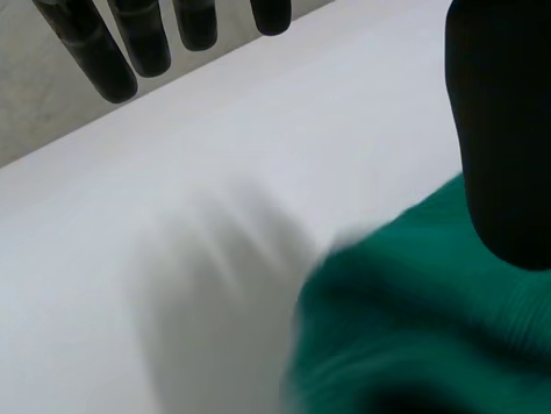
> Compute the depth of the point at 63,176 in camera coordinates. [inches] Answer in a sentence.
In this image, the depth of the point at 63,176 is roughly 17.4 inches.
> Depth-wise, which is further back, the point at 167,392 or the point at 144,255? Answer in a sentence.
When the point at 167,392 and the point at 144,255 are compared by camera distance, the farther is the point at 144,255.
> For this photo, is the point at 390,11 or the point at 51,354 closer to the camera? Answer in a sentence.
In this photo, of the point at 390,11 and the point at 51,354, the one closer to the camera is the point at 51,354.
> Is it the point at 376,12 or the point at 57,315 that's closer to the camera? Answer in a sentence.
Of the point at 376,12 and the point at 57,315, nearest the camera position is the point at 57,315.
